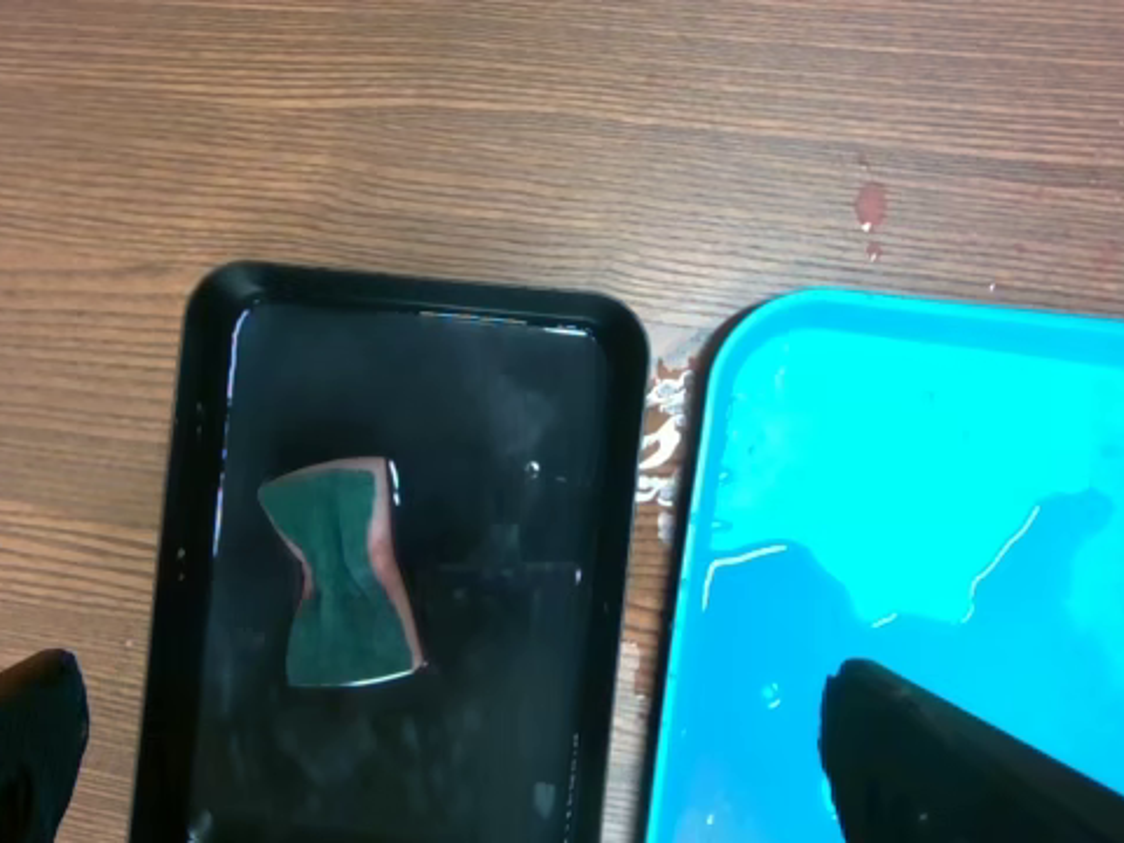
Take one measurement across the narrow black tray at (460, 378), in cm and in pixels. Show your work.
True span ≈ 19.3 cm
Opposite edges: (159, 546), (620, 592)
Apparent span = √((620 − 159)² + (592 − 546)²) = 463 px
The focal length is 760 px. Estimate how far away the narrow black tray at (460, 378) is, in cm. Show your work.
Distance = focal length × true span ÷ apparent span = 760 × 19.3 ÷ 463 = 31.7 cm
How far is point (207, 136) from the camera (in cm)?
35.3
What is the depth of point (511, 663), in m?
0.332
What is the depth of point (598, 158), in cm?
34.1
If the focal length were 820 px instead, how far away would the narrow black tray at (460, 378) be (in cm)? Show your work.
Distance = focal length × true span ÷ apparent span = 820 × 19.3 ÷ 463 = 34.2 cm
